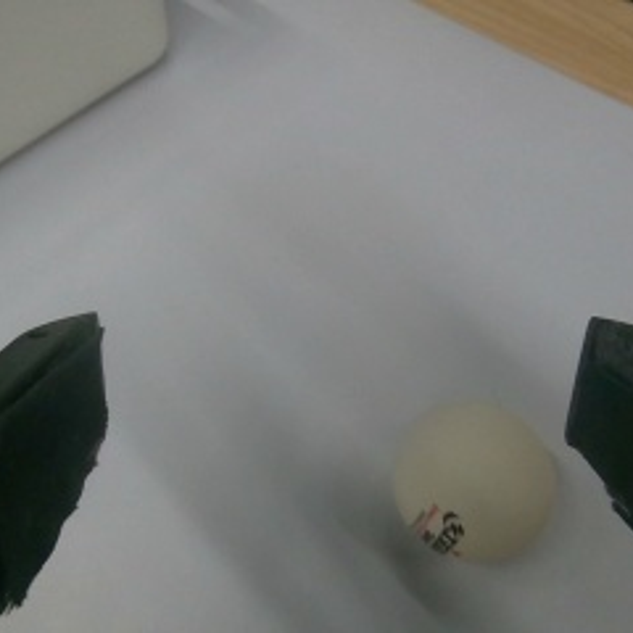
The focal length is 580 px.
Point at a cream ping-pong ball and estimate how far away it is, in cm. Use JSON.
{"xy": [476, 468], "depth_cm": 13.3}
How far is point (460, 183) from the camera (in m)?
0.225
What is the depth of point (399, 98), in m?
0.250
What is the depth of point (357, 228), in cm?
21.7
